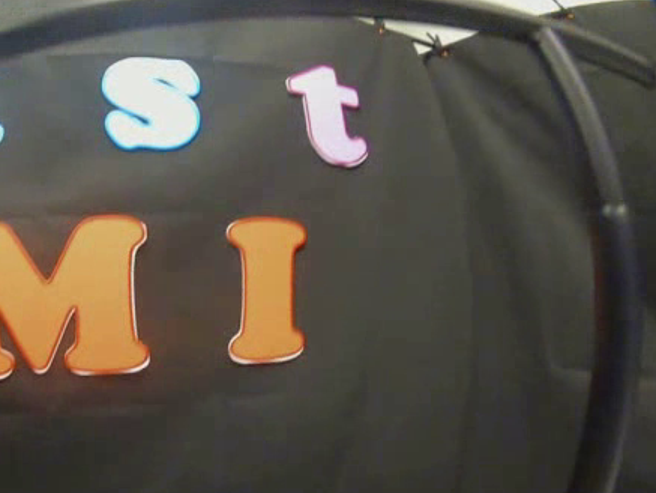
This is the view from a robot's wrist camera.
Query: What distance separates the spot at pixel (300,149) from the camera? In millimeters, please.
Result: 1051 millimeters
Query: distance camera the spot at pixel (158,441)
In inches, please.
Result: 32.4 inches
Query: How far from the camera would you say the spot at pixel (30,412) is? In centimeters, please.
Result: 69.8 centimeters
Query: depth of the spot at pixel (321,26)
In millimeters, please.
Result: 1166 millimeters
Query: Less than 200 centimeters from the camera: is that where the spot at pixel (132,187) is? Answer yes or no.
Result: Yes
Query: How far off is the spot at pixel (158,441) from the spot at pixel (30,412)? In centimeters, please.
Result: 26.4 centimeters
